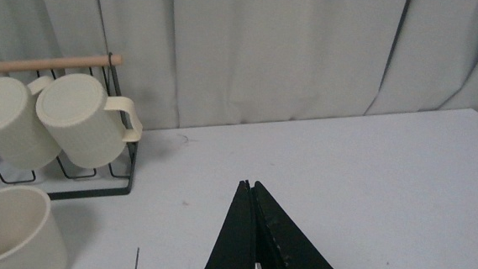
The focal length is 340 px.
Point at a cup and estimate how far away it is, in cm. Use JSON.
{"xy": [76, 108], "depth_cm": 36.3}
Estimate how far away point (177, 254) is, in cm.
38.4
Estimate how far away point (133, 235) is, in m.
0.408
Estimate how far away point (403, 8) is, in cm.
46.8
